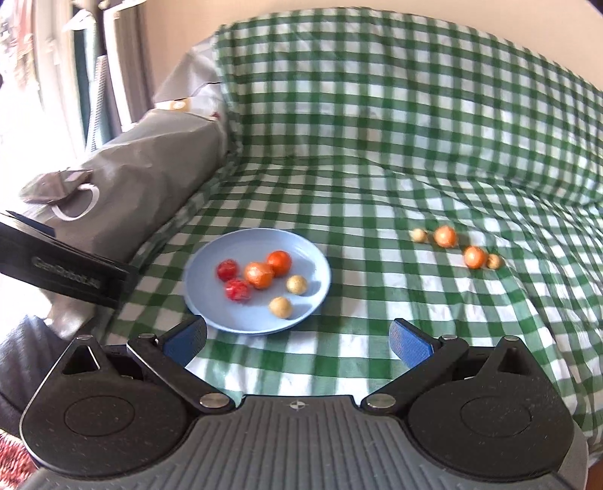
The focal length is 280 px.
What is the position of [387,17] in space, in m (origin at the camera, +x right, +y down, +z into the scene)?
(0.222, -0.587, 0.494)

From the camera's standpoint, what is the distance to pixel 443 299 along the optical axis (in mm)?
365

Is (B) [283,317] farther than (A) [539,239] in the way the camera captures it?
No

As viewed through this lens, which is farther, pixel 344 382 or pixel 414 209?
pixel 414 209

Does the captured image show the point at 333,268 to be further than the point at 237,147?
No

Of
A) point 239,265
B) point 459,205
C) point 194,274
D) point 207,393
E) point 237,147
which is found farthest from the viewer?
point 237,147

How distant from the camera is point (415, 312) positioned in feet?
1.141

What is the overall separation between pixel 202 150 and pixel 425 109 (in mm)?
530

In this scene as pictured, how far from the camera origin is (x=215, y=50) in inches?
23.38

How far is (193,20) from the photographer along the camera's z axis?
27.35 inches

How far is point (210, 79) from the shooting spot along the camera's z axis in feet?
2.148

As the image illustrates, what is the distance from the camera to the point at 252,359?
0.302m

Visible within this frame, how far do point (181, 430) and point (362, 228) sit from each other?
478mm

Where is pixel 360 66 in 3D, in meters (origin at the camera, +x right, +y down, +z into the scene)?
(0.148, -0.453, 0.567)

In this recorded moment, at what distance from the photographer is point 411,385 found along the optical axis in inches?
2.48

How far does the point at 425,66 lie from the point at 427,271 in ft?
1.679

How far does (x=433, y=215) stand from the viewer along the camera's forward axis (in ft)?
1.694

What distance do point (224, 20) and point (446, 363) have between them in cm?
106.7

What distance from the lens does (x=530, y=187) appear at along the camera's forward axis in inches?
22.90

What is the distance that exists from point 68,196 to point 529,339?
2.193ft

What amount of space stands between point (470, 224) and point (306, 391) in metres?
0.460

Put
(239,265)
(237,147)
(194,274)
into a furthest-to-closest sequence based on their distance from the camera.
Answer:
(237,147), (239,265), (194,274)

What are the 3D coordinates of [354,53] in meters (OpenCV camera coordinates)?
(0.136, -0.486, 0.555)
